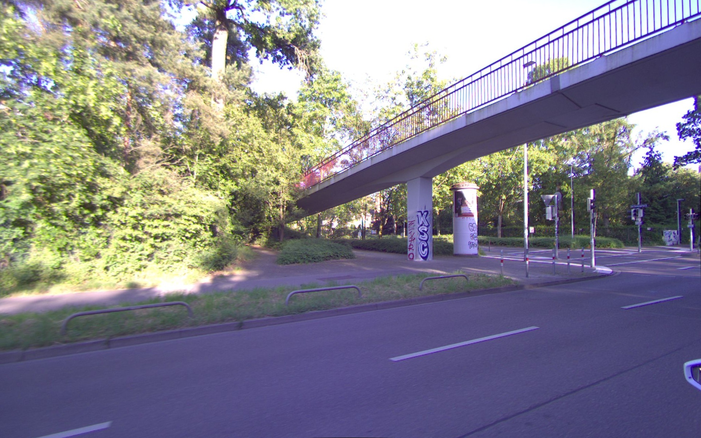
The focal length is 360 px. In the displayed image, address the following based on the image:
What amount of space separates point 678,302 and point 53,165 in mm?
14336

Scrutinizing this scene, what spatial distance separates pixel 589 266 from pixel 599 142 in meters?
32.5

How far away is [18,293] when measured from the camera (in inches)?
333

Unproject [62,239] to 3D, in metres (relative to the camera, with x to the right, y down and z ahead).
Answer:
(-7.96, 0.48, 9.83)

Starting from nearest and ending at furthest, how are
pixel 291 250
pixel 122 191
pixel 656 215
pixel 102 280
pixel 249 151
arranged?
pixel 102 280 < pixel 122 191 < pixel 291 250 < pixel 249 151 < pixel 656 215

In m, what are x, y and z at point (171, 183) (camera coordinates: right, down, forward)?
(-5.92, -1.20, 11.73)

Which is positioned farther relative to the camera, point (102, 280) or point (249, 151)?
point (249, 151)

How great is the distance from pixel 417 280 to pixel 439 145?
23.7 feet

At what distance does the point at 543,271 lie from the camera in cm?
1295

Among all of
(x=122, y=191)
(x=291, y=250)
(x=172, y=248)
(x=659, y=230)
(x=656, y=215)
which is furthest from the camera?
(x=656, y=215)

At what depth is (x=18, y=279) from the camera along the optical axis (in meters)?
9.29

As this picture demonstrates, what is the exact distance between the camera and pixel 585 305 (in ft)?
24.8

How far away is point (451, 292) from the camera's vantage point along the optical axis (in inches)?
371

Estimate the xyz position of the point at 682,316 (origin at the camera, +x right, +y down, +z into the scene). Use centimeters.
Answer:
(575, 159, 628)

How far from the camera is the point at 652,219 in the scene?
41183 mm

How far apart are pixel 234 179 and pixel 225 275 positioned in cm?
690

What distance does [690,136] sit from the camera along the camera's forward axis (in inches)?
1649

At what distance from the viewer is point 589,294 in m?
8.98

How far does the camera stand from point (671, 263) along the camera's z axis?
56.8 ft

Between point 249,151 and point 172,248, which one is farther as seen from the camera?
point 249,151

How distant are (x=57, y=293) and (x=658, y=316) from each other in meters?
12.7

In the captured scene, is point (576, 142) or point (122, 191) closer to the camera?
point (122, 191)

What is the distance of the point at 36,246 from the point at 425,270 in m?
11.4
